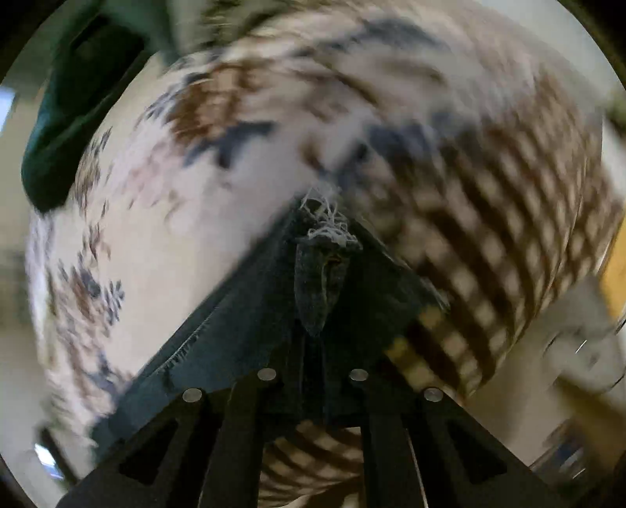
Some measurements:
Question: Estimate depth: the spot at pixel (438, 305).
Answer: 0.117 metres

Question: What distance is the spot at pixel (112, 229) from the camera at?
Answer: 0.223 metres

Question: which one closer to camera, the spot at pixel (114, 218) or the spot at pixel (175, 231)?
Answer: the spot at pixel (175, 231)

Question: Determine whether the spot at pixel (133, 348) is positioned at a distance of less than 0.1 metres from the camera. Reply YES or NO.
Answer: NO

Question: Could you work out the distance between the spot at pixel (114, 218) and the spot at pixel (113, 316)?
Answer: 0.128 metres

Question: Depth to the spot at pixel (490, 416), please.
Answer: 0.116 metres

